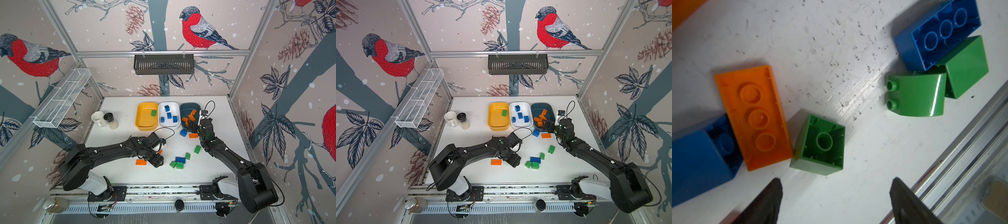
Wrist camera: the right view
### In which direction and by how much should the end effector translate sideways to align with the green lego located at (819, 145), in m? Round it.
0.01 m left, approximately.

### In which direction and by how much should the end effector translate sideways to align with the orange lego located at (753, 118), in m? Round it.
0.05 m left, approximately.

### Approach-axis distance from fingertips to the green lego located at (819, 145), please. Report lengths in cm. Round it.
Close to 2 cm.

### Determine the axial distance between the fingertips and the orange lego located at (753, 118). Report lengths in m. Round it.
Looks like 0.02 m.

